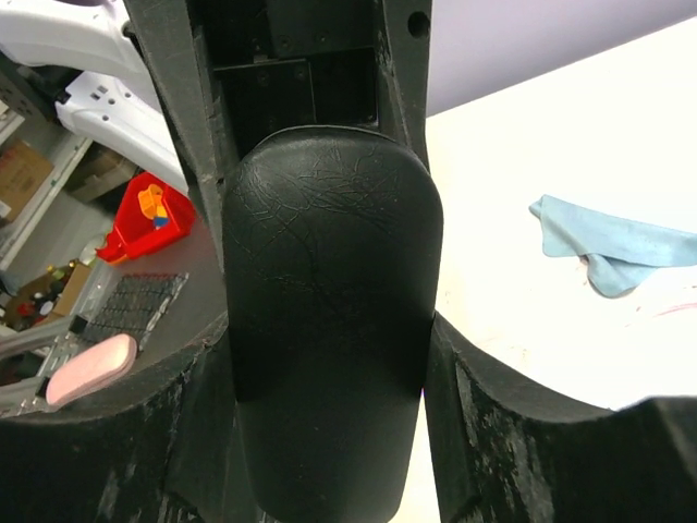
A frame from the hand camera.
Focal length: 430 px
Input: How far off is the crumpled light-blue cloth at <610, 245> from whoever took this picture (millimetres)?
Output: 397 mm.
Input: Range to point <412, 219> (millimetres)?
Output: 108 mm.
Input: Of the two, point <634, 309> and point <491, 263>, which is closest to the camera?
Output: Point <634, 309>.
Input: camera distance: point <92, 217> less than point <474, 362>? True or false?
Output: False.
